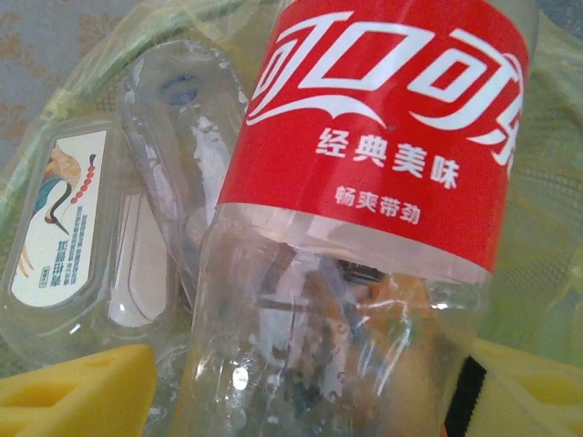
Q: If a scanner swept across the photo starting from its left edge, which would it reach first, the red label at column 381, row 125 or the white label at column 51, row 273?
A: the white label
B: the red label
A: A
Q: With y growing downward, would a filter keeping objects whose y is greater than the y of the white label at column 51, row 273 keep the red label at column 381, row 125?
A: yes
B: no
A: B
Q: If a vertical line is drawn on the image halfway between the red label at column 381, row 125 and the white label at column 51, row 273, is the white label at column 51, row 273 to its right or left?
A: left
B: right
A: A
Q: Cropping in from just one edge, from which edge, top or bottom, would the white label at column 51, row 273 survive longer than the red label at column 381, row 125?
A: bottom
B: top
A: B
